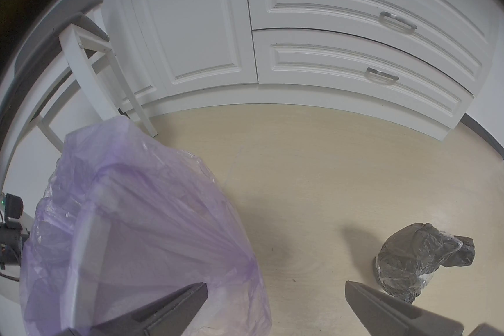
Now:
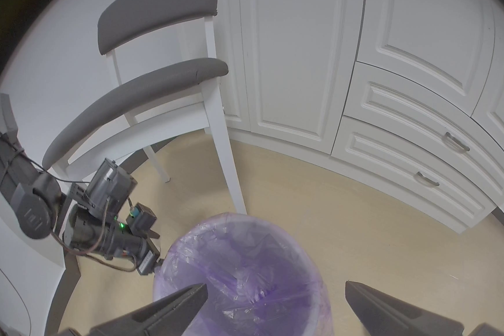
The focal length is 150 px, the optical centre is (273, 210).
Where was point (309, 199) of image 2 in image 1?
[242, 135]
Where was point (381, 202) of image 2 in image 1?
[336, 118]
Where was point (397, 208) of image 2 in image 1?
[359, 120]
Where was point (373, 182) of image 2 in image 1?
[320, 99]
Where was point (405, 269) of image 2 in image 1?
[393, 181]
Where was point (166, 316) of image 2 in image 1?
on the gripper
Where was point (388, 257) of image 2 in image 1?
[365, 172]
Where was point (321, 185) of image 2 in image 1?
[256, 118]
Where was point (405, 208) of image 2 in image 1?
[369, 120]
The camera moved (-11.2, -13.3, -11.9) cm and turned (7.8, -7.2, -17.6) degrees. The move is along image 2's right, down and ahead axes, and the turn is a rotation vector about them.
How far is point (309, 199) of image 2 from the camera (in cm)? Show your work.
Same point in image 1: (242, 135)
Lens distortion: too large to triangulate
Estimated depth ≈ 56.6 cm
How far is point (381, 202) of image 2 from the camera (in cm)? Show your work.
Same point in image 1: (336, 118)
Lens distortion: too large to triangulate
Estimated depth ≈ 55.7 cm
